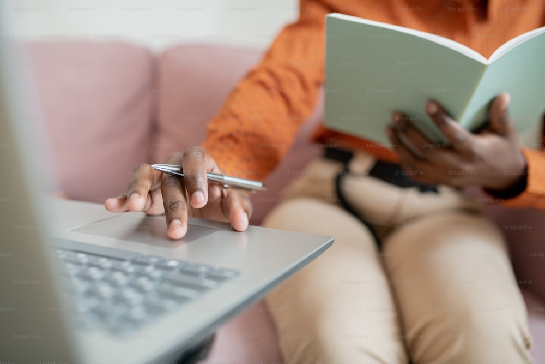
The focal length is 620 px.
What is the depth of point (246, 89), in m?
0.84
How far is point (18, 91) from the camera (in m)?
0.38
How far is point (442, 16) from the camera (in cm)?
84.8
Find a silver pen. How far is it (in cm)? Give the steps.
Position in the image: (215, 177)
Edges: (151, 165), (266, 188)
Apparent span = √((266 - 151)² + (188 - 165)²) = 117 px
True span ≈ 12.5 cm
Distance = focal length × true span / apparent span = 620 × 12.5 / 117 = 66.2 cm
